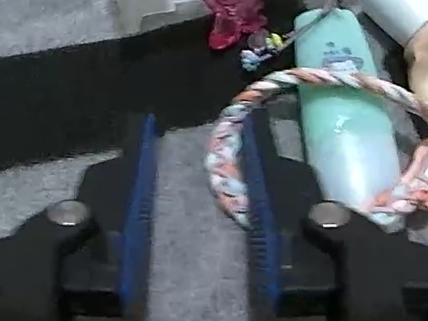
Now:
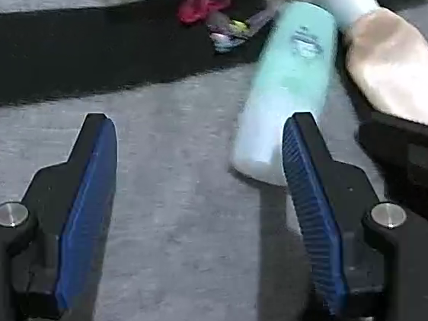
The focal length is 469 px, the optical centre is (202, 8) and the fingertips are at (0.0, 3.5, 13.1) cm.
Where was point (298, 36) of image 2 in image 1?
[330, 56]
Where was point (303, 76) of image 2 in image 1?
[357, 107]
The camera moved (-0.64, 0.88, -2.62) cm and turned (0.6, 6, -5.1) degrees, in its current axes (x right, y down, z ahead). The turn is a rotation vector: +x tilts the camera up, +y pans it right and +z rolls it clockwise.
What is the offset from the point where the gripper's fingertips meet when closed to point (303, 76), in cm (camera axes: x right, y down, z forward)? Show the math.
Match in image 1: (357, 107)
Lens distortion: too large to triangulate
Depth by eye ~ 14.7 cm
Right of the camera ~ 3.3 cm
Down from the camera ~ 2.2 cm
From the fingertips = (right, down, depth) - fingertips = (3.3, 2.2, 14.7) - (0.0, 3.5, 13.1) = (3.3, -1.3, 1.6) cm
Would the fingertips close on that exact spot? no
